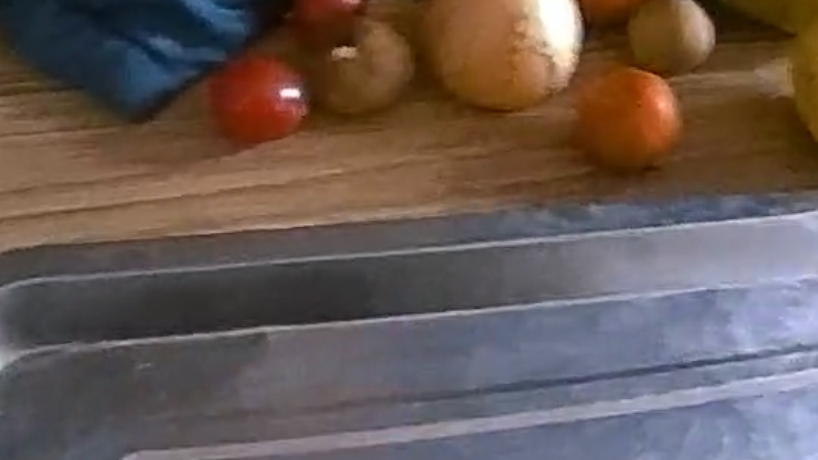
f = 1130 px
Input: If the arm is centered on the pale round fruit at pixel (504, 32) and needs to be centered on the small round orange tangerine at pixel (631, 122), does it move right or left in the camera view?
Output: Right
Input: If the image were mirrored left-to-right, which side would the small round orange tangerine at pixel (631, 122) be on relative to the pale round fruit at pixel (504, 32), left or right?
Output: Left
